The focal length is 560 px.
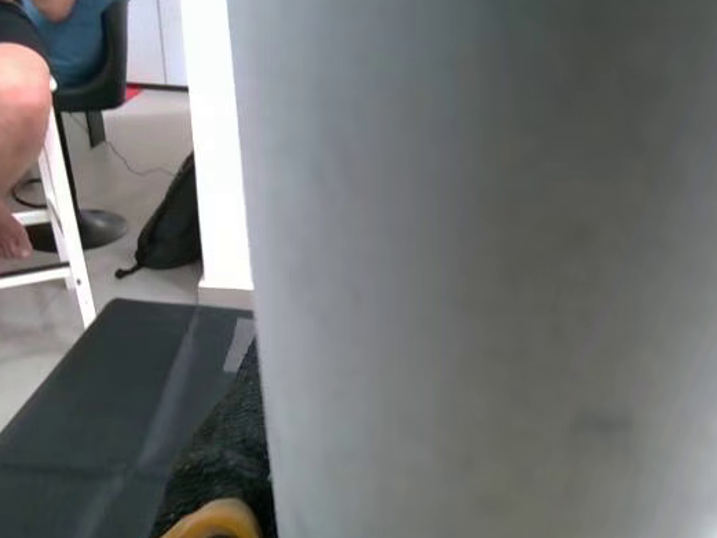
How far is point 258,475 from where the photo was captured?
68 millimetres

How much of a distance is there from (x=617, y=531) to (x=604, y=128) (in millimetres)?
44

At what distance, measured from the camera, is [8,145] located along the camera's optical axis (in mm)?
1018

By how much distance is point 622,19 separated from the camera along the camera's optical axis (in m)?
0.043

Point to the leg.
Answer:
(520, 256)

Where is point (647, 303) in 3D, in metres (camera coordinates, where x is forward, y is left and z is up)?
(0.050, -0.026, -0.003)

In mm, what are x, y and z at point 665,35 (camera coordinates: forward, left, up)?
(44, -25, 19)

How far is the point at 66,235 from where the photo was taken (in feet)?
3.958

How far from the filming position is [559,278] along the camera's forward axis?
0.162 feet

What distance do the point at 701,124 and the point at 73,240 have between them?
52.77 inches

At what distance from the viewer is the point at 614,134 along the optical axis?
1.78 inches

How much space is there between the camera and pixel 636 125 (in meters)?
0.045

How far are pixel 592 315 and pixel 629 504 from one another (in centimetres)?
2.4

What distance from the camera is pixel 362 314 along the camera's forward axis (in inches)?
2.15

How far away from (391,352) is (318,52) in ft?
0.095
